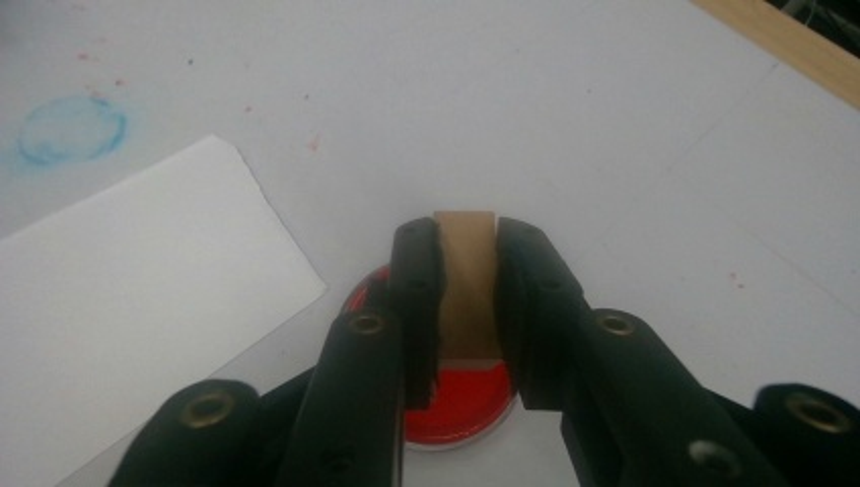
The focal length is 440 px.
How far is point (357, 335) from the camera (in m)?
0.070
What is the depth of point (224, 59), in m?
0.254
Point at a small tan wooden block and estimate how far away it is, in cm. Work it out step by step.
Position in the image: (467, 228)
Edge pixels: (464, 212), (471, 367)
Apparent size = sqrt((471 - 464)^2 + (367 - 212)^2) = 155 px
Actual size: about 3.7 cm
Depth = focal length * actual size / apparent size = 440 * 3.7 / 155 = 10.5 cm
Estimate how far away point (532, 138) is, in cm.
25.2
